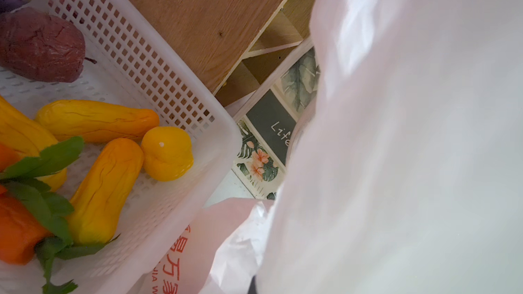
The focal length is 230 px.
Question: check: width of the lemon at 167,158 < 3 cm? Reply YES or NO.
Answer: NO

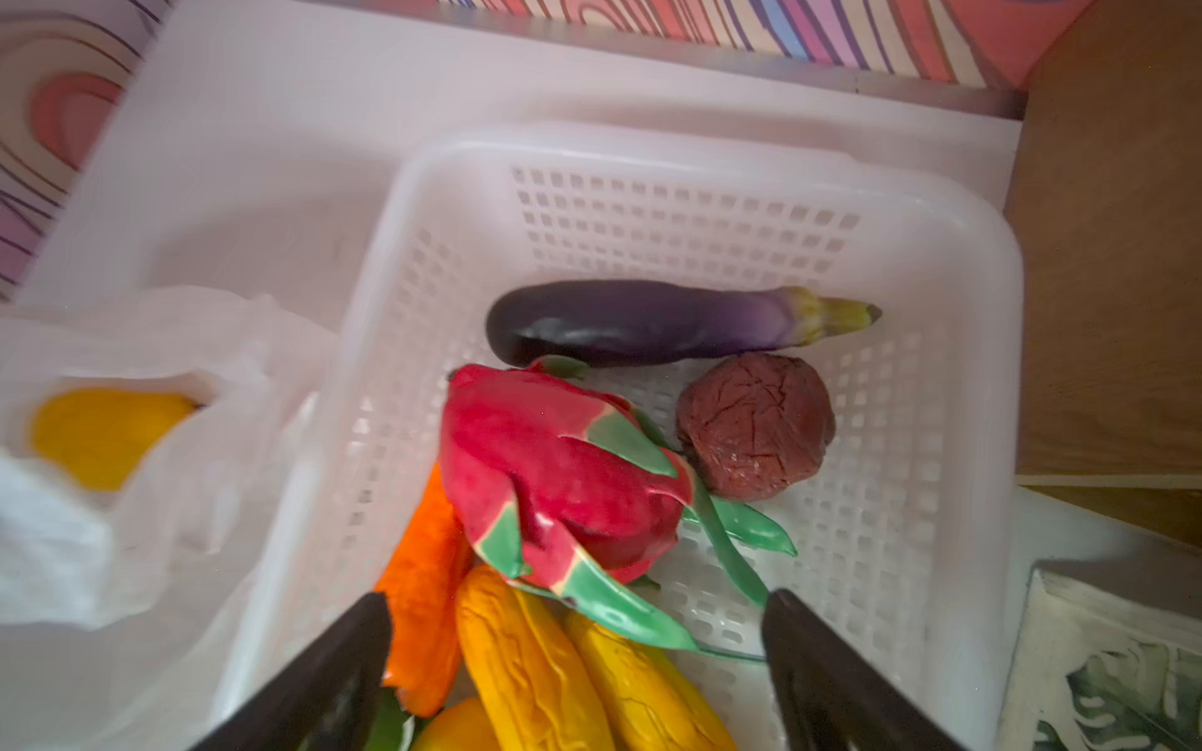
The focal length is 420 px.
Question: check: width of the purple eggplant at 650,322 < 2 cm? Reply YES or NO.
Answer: NO

